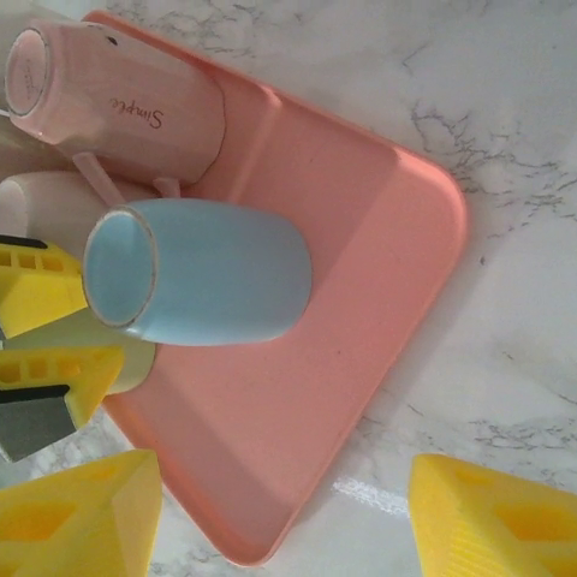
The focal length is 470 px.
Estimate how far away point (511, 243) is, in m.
0.218
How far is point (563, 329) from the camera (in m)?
0.206
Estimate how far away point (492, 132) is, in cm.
22.3
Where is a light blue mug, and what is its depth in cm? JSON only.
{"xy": [182, 271], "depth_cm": 20.8}
